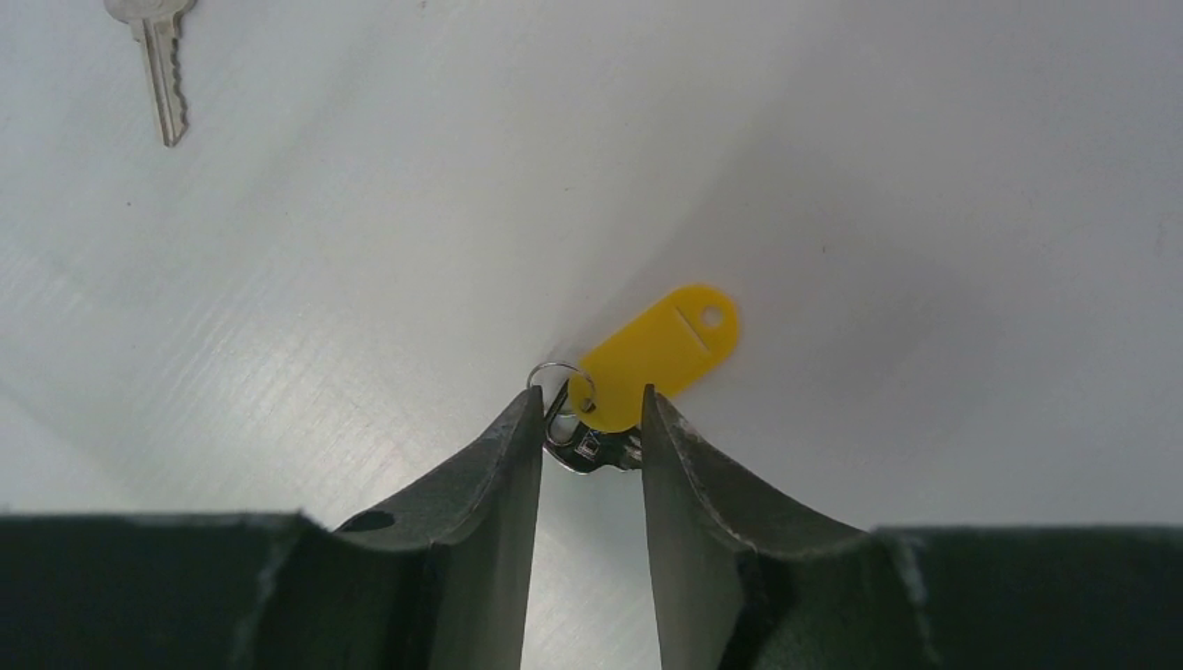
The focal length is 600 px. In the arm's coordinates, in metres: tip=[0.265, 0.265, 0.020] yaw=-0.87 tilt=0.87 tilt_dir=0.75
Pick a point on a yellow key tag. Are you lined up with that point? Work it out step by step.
Yellow key tag: at (680, 338)
Where the gripper would land if lowered vertically: (592, 398)
Gap right in the image ≈ 0.024 m
Gap up in the image ≈ 0.015 m
Image right, in the arm's axes = (cos(yaw), sin(yaw)) = (cos(-0.87), sin(-0.87)) = (0.645, -0.764)
Image up, in the arm's axes = (-sin(yaw), cos(yaw)) = (0.764, 0.645)
Move = gap right * image right + gap up * image up = 0.024 * (0.645, -0.764) + 0.015 * (0.764, 0.645) = (0.027, -0.009) m
Target = tip + move = (0.265, 0.265) + (0.027, -0.009) = (0.292, 0.256) m
Length of the move = sqrt(0.027^2 + (-0.009)^2) = 0.028 m
Lined up (within 0.02 m)? 0.028 >= 0.02, so no
